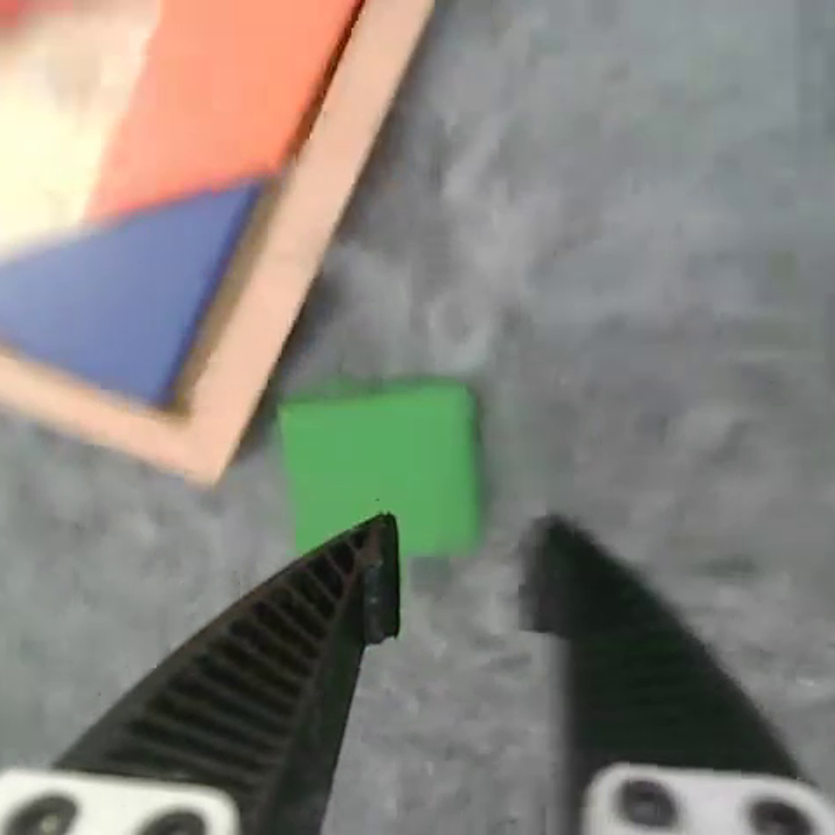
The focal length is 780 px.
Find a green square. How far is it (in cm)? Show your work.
Location: (383, 463)
Endpoints: (284, 473), (480, 466)
Span in the image = √((480 - 284)² + (473 - 466)²) = 196 px
True span ≈ 3.8 cm
Depth = focal length × true span / span in the image = 780 × 3.8 / 196 = 15.1 cm
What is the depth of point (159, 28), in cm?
12.4
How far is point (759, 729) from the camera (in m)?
0.084
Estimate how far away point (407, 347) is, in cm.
15.1
